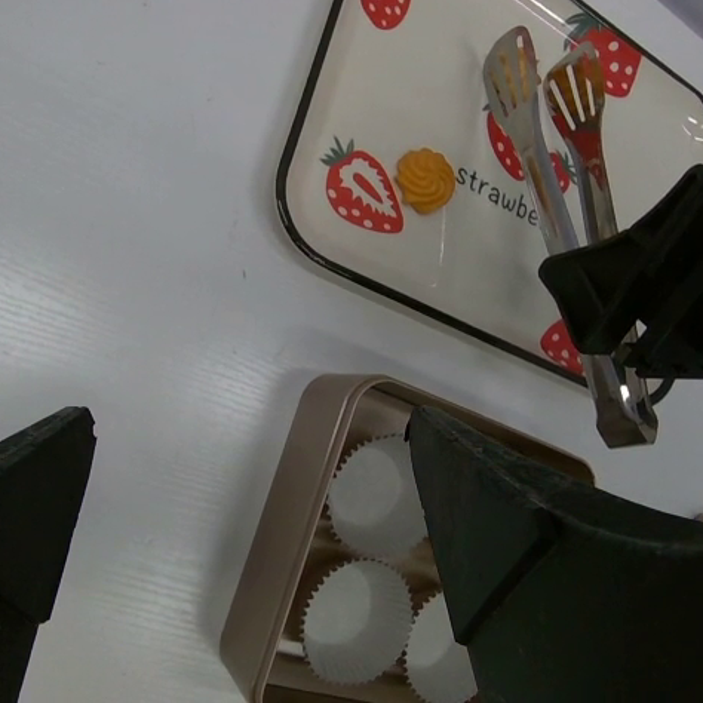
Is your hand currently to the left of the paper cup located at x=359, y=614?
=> Yes
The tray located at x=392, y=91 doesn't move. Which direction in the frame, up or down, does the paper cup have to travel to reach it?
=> up
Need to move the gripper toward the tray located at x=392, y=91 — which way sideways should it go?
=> right
